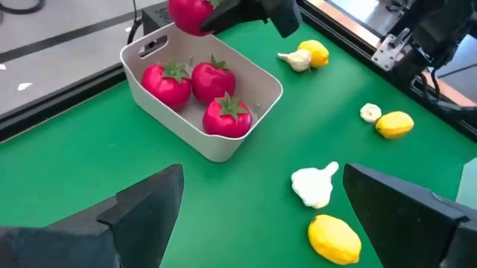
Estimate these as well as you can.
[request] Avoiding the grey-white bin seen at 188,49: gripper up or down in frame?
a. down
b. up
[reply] a.
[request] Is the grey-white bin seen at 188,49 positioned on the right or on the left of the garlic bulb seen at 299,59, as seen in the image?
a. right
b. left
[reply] b.
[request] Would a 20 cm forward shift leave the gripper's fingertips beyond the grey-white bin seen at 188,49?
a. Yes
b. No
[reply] b.
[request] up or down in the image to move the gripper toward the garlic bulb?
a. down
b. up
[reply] b.
